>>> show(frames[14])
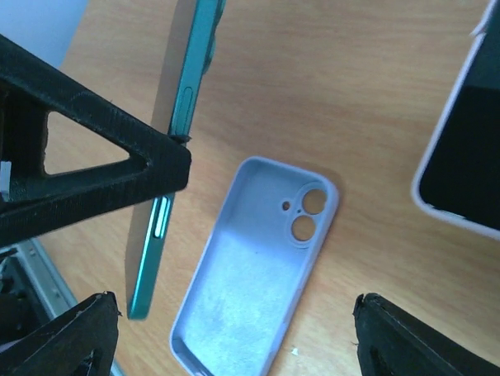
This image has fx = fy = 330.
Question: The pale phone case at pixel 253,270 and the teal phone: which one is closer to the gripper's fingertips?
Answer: the teal phone

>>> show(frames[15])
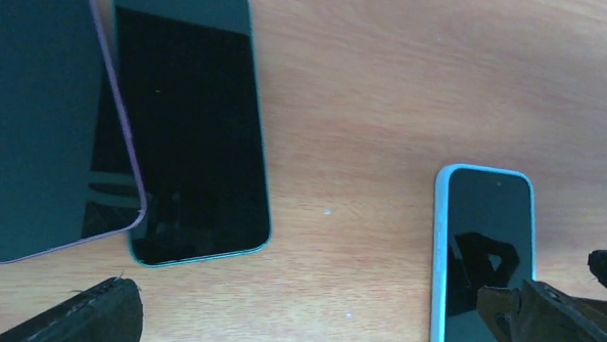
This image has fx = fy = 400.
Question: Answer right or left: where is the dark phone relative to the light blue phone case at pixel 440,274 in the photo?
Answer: left

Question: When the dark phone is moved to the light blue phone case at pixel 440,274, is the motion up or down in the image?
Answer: down

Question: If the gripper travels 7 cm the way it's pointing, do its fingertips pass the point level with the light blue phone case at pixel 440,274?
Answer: no

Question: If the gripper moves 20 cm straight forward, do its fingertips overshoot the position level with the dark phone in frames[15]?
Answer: yes

